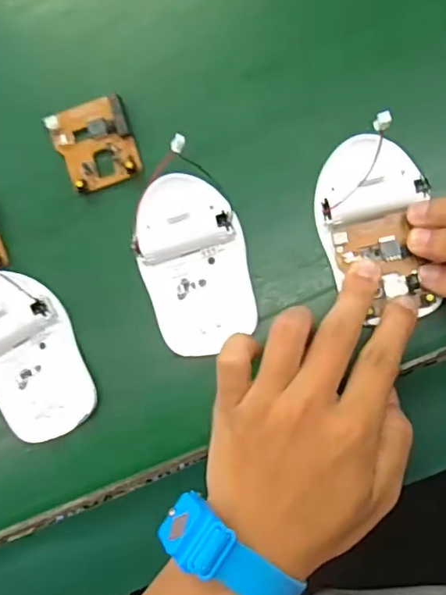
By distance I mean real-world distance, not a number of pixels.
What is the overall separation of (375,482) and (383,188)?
0.144m

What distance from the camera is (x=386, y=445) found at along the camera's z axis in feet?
0.845

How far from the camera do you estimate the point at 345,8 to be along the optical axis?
0.451 m

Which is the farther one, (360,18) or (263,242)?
(360,18)

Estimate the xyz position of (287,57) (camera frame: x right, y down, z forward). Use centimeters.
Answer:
(5.2, -19.3, 46.7)

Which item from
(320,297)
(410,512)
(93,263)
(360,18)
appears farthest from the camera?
(410,512)

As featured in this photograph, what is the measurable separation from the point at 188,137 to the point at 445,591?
36.7 centimetres

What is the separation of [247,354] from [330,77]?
28.8 centimetres

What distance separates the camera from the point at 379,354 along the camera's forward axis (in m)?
0.268

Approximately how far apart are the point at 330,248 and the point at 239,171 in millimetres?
67

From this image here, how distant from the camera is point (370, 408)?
0.251m

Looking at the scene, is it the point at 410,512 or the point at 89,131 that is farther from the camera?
the point at 410,512

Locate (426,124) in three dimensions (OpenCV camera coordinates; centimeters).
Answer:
(15.4, -13.0, 43.4)

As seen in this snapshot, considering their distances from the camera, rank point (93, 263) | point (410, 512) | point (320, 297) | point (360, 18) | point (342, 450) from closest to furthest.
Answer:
point (342, 450) → point (320, 297) → point (93, 263) → point (360, 18) → point (410, 512)

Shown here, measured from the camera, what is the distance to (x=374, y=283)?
0.941ft

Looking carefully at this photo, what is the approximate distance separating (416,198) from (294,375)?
11.1 centimetres

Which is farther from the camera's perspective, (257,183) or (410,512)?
(410,512)

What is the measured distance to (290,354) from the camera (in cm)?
25.8

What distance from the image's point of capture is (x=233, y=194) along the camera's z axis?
317 millimetres

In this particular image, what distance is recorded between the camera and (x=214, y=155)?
321 mm

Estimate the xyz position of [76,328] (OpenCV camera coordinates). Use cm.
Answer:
(-8.3, 1.8, 32.1)

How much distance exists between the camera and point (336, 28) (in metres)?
0.455

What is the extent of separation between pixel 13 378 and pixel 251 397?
0.143 m
